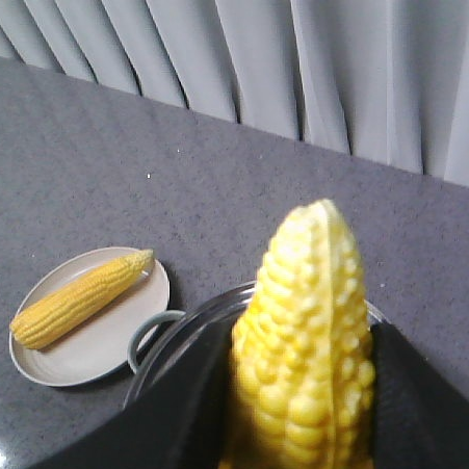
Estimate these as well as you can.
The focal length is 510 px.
In a left-to-right scan of the image, is the corn met after or before the midpoint? Format: JSON
=> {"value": "before"}
If only the right half of the picture were kept, would the corn be cropped out? Format: JSON
=> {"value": "yes"}
